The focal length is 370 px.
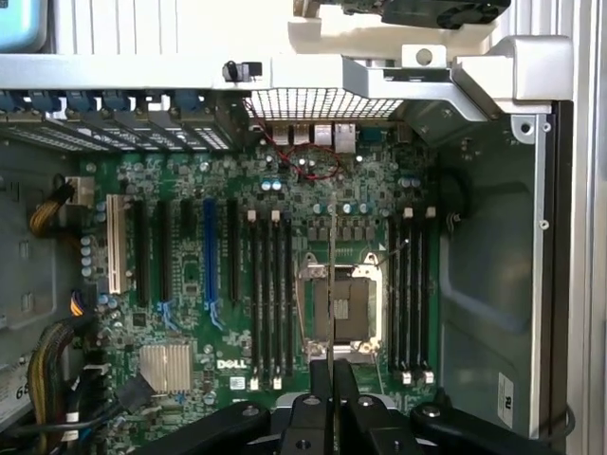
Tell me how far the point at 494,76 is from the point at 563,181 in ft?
0.22

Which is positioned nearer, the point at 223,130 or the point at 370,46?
the point at 223,130

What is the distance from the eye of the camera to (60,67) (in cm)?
18.2

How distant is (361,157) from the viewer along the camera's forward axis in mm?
330

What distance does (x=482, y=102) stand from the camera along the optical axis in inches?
7.94

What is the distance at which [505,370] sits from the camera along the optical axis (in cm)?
23.3

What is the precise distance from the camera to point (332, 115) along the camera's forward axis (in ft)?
0.97

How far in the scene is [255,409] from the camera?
0.10 meters

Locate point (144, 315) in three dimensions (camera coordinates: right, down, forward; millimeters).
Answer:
(-144, 76, 340)

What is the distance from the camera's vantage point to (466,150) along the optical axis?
0.936ft

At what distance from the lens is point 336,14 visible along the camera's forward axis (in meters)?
0.35

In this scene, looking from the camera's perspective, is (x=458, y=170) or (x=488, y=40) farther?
(x=488, y=40)

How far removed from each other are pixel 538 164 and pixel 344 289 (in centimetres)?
19.5

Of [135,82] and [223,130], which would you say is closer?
[135,82]

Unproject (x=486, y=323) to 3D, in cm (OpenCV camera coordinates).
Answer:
(12.9, 6.5, 26.1)

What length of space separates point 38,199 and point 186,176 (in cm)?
11.5

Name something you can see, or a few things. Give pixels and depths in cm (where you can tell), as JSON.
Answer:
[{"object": "socket", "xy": [347, 308], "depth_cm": 34.7}, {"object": "ram", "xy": [331, 255]}]

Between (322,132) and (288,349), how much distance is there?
0.20 meters
